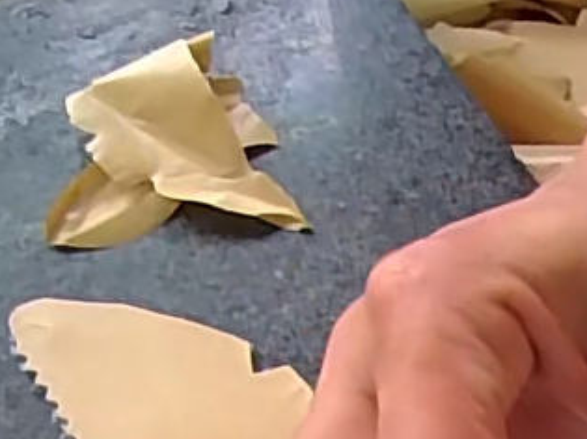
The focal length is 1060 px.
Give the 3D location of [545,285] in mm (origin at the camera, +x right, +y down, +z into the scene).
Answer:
(44, 12, 187)

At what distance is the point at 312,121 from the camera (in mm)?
391

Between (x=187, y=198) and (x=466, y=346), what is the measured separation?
0.647 feet

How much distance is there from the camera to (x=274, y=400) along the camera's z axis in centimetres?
31.8

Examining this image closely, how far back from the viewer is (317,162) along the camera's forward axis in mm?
379

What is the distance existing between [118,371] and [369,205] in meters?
0.10

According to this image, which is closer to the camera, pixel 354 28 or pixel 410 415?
pixel 410 415

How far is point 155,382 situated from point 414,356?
0.16 meters

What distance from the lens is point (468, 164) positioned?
1.229ft

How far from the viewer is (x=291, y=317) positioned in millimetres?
339

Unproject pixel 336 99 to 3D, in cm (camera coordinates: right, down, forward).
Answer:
(1.6, -4.5, 39.7)

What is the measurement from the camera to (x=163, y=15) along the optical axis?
43.3 cm

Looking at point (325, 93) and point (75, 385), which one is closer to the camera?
point (75, 385)

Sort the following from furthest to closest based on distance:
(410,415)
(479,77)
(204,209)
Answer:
(479,77) → (204,209) → (410,415)

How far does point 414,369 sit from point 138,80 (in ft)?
0.78

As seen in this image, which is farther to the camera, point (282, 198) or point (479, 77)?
point (479, 77)

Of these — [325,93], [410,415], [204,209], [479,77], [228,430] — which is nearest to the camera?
[410,415]

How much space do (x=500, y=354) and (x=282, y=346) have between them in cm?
16.0

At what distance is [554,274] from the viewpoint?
18.7 centimetres

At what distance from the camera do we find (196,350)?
1.084ft

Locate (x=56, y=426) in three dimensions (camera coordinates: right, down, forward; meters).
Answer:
(-0.072, 0.063, 0.316)

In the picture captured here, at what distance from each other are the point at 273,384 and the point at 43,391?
0.07 m

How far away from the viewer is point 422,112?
39.1 centimetres
